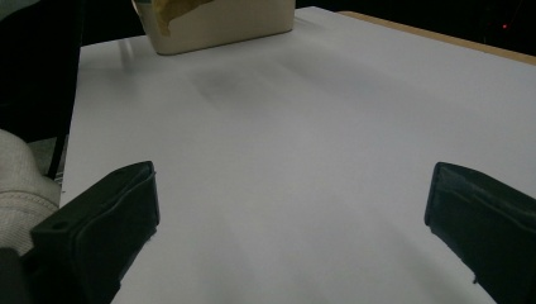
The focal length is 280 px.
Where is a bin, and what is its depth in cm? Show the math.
Pixel: (215, 24)
Opposite edges: (143, 27), (291, 27)
Size in the image = 291 - 143 = 148 px
Physical size ≈ 24.0 cm
Distance from the camera = focal length * physical size / size in the image = 280 * 24.0 / 148 = 45.4 cm
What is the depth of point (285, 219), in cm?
17.1
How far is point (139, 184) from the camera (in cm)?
7.1
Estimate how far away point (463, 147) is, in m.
0.217
